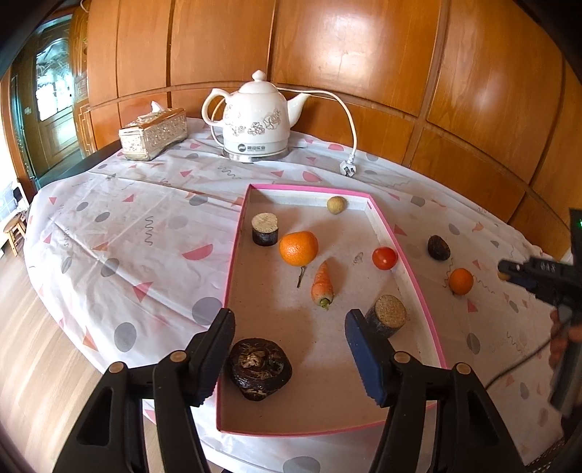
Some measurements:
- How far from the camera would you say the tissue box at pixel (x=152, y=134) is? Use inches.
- approximately 16.2 inches
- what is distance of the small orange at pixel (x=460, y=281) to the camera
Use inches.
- approximately 9.3 inches
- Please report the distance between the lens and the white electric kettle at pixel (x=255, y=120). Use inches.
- approximately 14.7 inches
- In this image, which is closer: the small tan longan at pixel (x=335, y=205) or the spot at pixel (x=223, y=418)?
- the spot at pixel (x=223, y=418)
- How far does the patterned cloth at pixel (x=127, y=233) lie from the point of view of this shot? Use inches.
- approximately 10.2 inches
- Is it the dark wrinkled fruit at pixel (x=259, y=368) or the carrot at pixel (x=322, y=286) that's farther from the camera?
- the carrot
